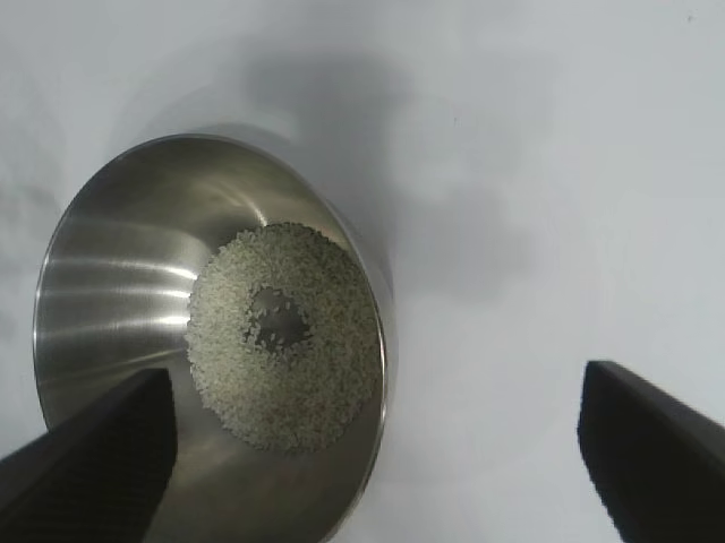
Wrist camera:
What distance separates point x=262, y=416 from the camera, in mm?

Its depth is about 310 millimeters.

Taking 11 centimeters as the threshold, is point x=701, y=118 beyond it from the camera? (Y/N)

Y.

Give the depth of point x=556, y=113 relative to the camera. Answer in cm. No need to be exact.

Its depth is about 27 centimeters.

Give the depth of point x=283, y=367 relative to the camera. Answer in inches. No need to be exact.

The depth is 12 inches.

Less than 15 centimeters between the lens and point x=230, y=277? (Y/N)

N.

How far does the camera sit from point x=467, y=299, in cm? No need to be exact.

About 28 centimeters.

